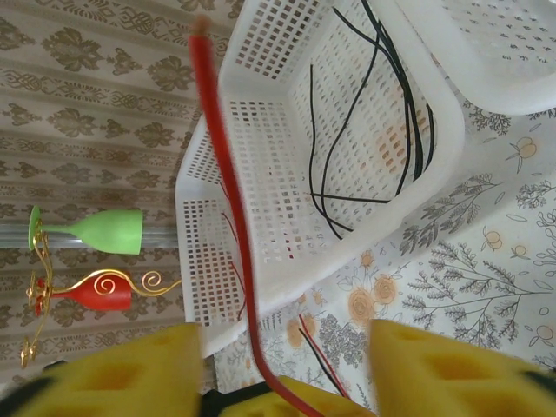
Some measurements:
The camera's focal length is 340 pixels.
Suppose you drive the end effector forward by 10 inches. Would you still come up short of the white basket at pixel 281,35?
Yes.
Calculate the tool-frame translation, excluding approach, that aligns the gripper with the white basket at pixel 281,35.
0.1 inches right and 3.6 inches up.
